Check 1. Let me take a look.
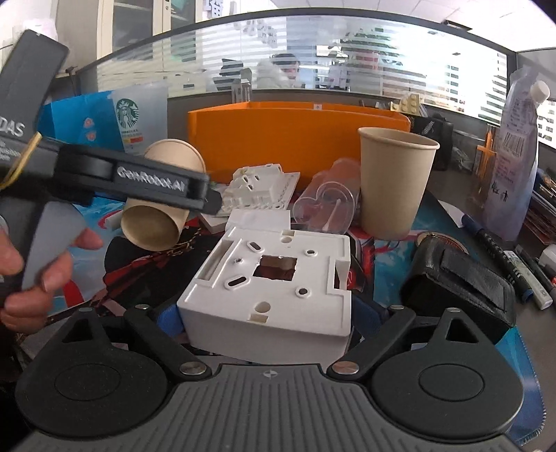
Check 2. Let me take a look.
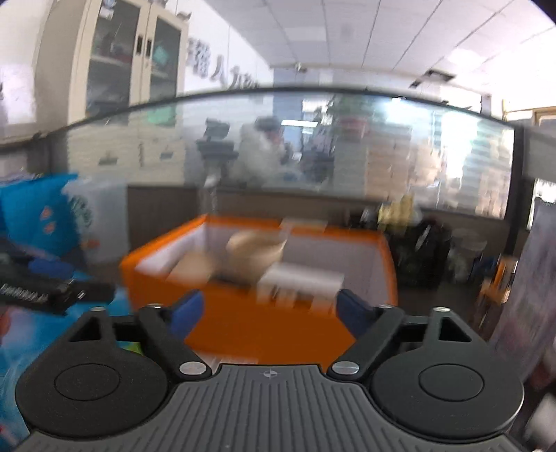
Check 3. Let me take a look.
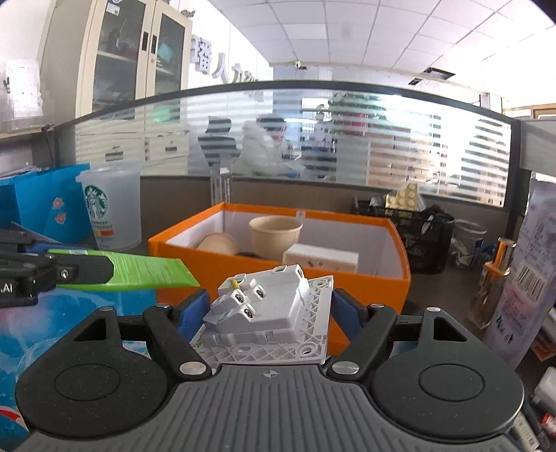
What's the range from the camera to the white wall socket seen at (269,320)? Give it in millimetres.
106 millimetres or so.
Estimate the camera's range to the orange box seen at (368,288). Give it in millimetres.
208 millimetres.
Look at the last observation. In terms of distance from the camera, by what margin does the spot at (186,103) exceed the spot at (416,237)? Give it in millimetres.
Roughly 128 millimetres.
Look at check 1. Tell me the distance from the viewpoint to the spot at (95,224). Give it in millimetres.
The spot at (95,224) sits about 264 millimetres away.
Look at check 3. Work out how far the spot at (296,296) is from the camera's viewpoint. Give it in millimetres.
Somewhere near 119 millimetres.
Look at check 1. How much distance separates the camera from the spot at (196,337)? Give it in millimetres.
Around 108 millimetres.
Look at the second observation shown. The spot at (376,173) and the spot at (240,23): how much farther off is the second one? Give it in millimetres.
My estimate is 2042 millimetres.
